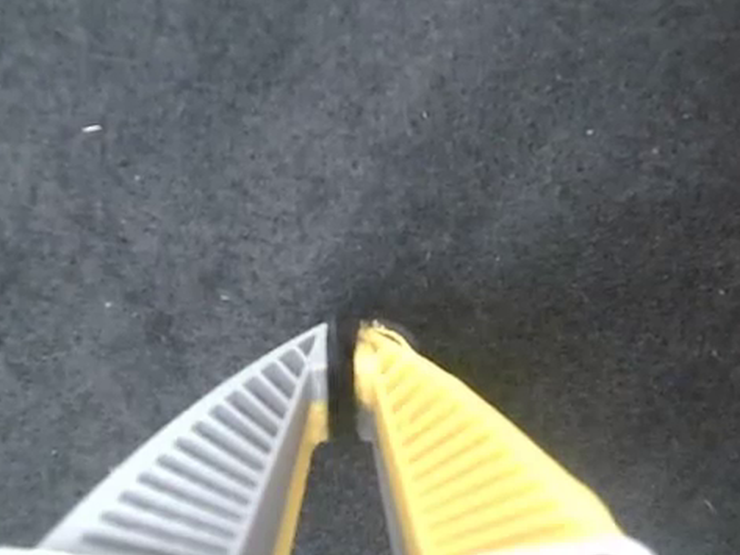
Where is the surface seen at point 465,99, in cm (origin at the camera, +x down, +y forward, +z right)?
(-2.9, 11.6, 1.6)

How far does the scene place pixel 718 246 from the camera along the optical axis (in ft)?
0.412

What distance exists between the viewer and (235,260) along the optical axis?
126 mm

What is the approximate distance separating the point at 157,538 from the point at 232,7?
7.8 cm

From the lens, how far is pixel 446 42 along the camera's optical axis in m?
0.113

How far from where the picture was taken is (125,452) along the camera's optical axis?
0.457 feet

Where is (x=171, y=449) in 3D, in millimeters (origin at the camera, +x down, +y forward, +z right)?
(23, 97, -27)

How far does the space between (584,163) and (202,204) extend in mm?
66

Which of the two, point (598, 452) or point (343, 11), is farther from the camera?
point (598, 452)

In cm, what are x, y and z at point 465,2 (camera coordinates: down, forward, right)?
(-4.4, 11.1, 1.5)

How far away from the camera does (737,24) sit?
0.112 meters

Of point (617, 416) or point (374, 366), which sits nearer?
point (374, 366)

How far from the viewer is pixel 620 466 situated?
0.142 metres

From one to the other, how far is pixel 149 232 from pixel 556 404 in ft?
0.267

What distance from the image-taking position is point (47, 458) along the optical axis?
0.140 m

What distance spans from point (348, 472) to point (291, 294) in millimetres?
39

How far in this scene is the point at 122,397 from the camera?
13.5cm

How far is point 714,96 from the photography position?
0.381 ft

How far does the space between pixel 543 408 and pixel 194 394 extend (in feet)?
0.216

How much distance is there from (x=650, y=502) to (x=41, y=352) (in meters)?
0.121
